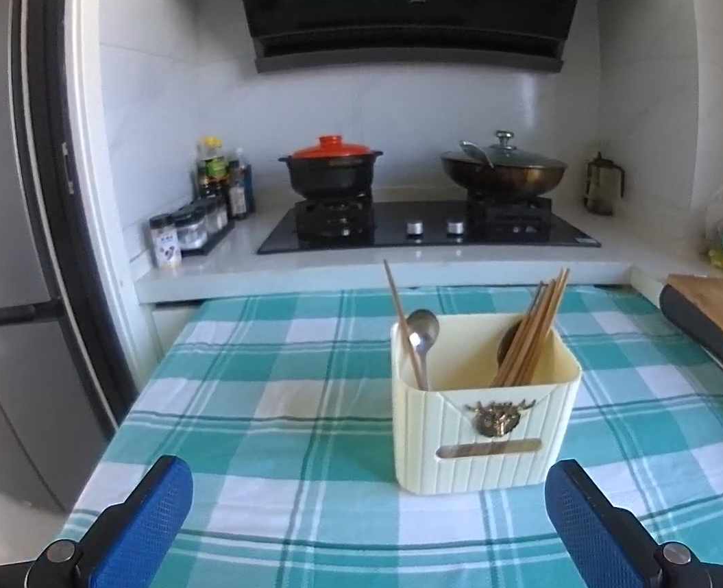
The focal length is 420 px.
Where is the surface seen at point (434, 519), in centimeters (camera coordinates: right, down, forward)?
(6.5, 19.9, 33.6)

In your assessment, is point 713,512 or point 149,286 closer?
point 713,512

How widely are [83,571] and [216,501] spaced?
1.150 ft

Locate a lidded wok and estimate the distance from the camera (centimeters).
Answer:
(503, 168), 86.1 centimeters

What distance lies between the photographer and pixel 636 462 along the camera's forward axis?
36.0 centimetres

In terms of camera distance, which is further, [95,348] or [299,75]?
[299,75]

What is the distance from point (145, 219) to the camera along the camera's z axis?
2.751 feet

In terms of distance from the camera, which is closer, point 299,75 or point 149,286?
point 149,286

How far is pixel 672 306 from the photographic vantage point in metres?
0.604

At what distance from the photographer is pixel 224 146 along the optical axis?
4.008 ft

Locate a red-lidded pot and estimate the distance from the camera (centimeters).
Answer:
(331, 164), 92.4 centimeters

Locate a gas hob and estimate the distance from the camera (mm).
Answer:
[429,226], 975 mm

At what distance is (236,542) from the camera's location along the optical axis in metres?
0.317

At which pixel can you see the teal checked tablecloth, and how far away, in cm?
(301,573), 28.8 cm

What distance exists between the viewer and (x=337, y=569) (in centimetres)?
29.2

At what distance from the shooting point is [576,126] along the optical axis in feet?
3.862

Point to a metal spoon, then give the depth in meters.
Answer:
(420, 334), 0.415 meters

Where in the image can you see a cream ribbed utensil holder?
(483, 428)

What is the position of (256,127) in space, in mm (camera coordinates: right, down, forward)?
(-320, -517, 1209)

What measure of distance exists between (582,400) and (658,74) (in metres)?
0.945

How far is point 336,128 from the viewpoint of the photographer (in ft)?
3.996

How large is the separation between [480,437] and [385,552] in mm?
127

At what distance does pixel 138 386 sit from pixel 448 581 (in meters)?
0.763
